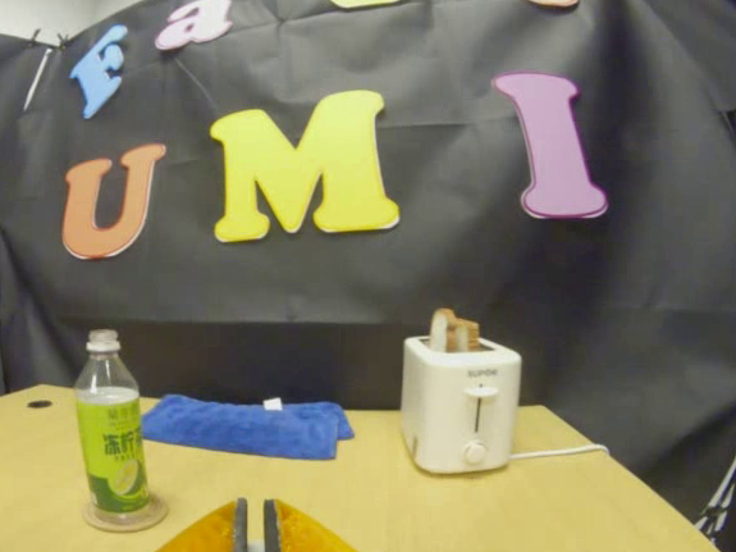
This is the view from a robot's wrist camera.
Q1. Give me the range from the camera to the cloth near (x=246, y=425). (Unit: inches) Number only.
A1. 23.3

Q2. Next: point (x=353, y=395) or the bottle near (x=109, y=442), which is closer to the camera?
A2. bottle near (x=109, y=442)

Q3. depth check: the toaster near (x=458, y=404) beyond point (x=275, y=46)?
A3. no

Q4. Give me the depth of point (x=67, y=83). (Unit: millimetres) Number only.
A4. 1112

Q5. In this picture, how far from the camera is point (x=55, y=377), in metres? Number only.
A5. 0.940

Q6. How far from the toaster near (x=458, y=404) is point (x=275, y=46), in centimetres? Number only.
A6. 97.0

